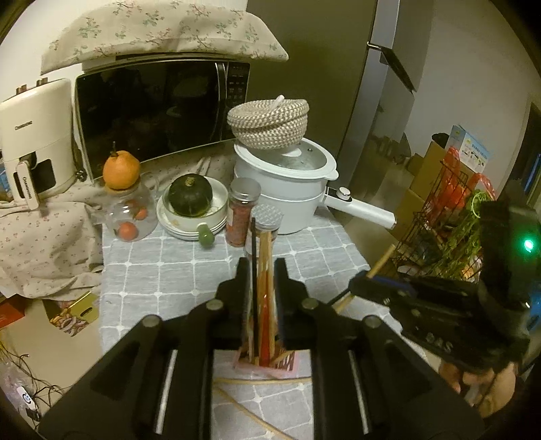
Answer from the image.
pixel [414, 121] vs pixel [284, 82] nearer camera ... pixel [284, 82]
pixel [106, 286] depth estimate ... 11.9 inches
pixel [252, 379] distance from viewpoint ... 9.6 inches
